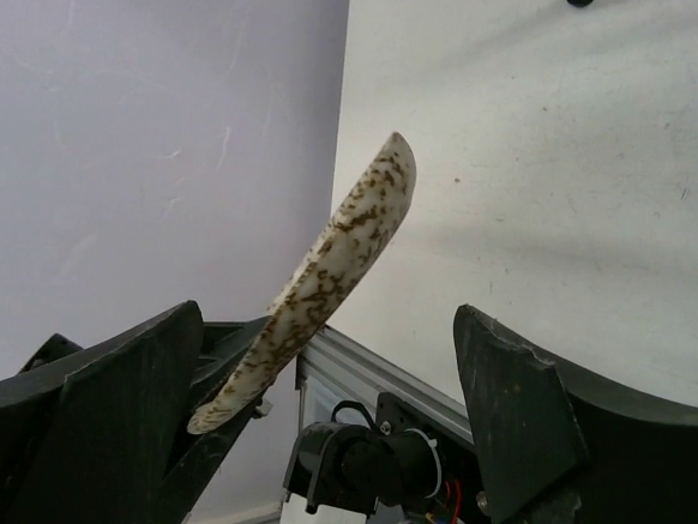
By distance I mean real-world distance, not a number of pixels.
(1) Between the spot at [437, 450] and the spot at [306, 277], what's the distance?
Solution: 36 centimetres.
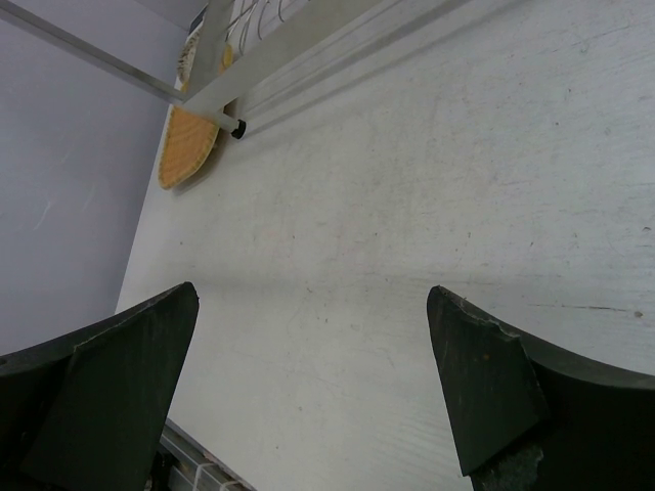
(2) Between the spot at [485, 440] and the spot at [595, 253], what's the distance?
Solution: 12 centimetres.
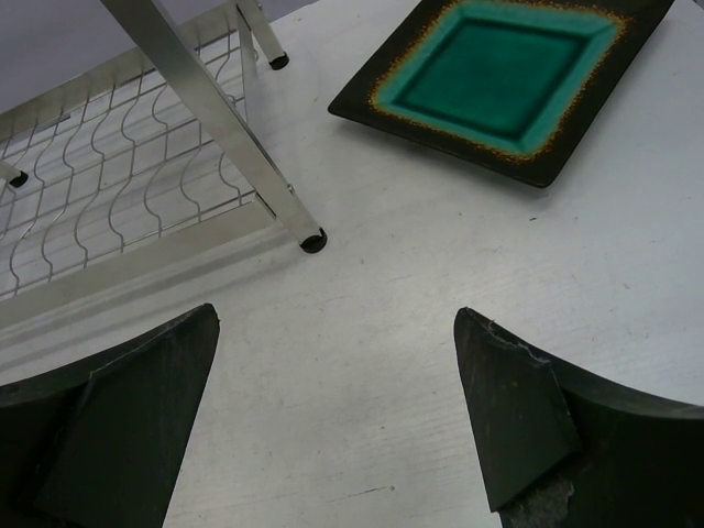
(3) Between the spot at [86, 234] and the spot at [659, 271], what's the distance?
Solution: 52 centimetres.
